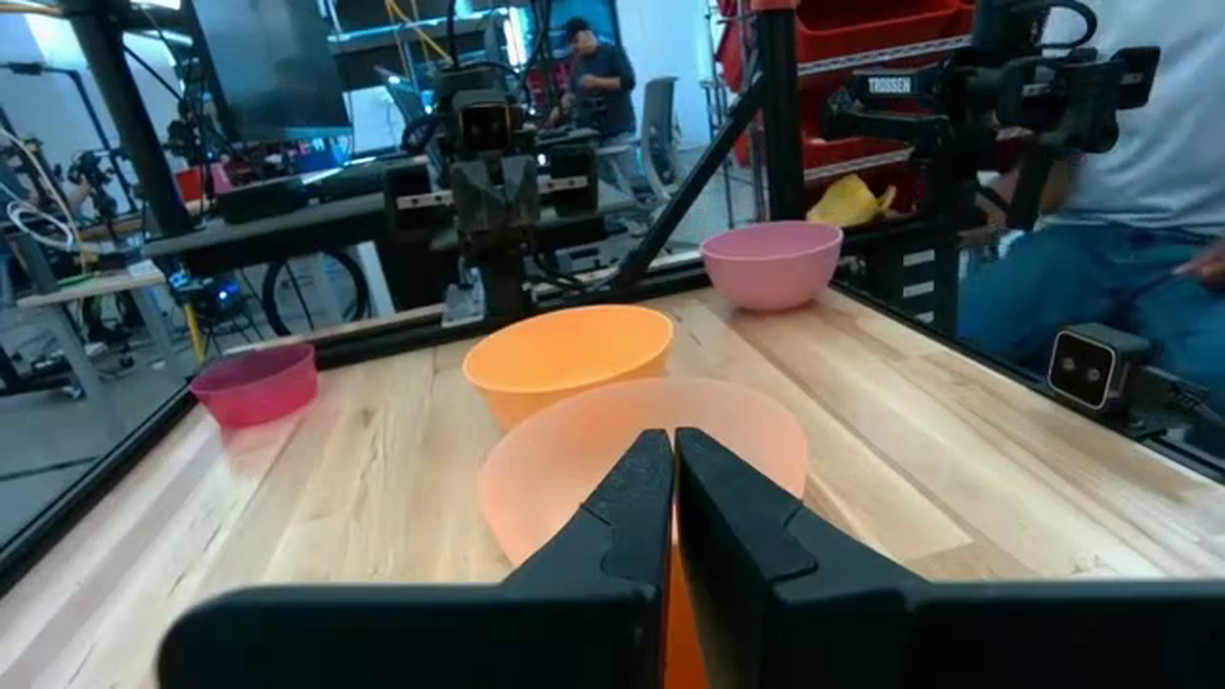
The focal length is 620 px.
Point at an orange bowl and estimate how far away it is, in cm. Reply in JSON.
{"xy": [571, 351], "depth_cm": 55.9}
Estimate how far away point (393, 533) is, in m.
0.411
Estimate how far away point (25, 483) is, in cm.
253.9
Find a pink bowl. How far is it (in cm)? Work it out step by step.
Pixel: (772, 261)
Opposite edges: (710, 275), (839, 257)
Span in pixels = sqrt((839 - 710)^2 + (275 - 257)^2) = 130 px
Real span: about 13.1 cm
Distance from the camera = focal length * real span / span in pixels = 620 * 13.1 / 130 = 62.5 cm
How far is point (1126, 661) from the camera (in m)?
0.036
